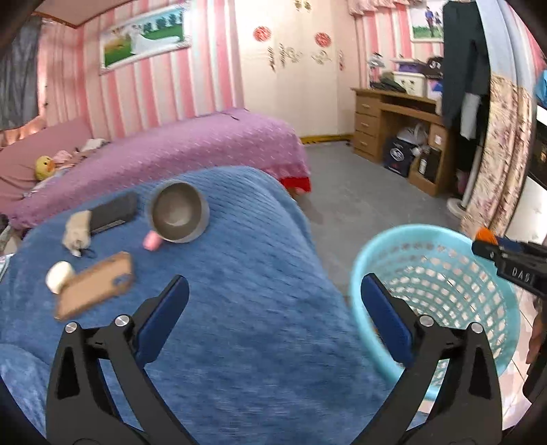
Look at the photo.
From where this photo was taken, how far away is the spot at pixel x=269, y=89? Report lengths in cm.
202.7 centimetres
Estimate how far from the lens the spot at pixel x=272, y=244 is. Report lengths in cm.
24.5 centimetres
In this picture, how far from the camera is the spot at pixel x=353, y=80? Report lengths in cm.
219.4 centimetres
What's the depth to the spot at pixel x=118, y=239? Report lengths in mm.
276 millimetres
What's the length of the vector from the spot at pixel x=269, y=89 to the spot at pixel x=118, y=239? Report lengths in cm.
228.4 centimetres
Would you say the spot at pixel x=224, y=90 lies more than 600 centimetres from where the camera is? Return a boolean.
false
